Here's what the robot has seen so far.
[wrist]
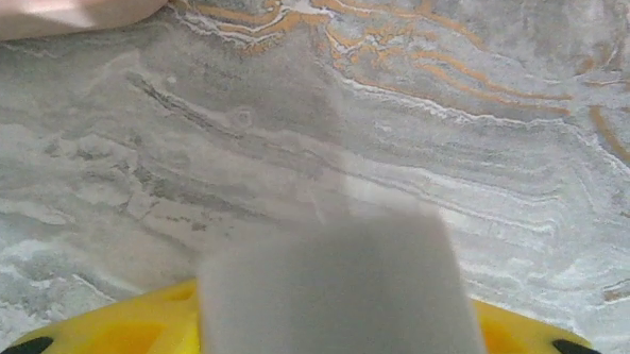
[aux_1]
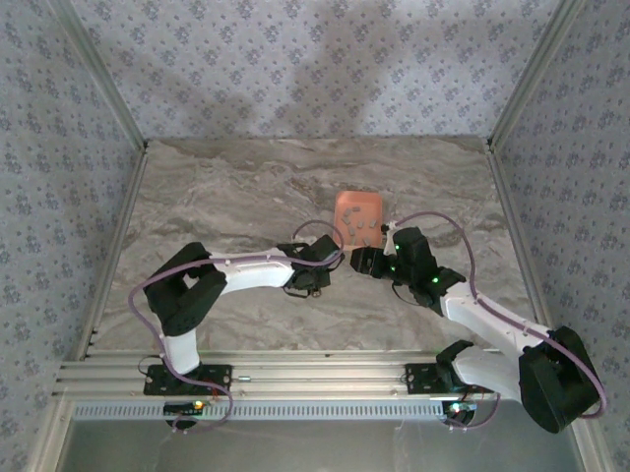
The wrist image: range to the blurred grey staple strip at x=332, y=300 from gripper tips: 29 mm
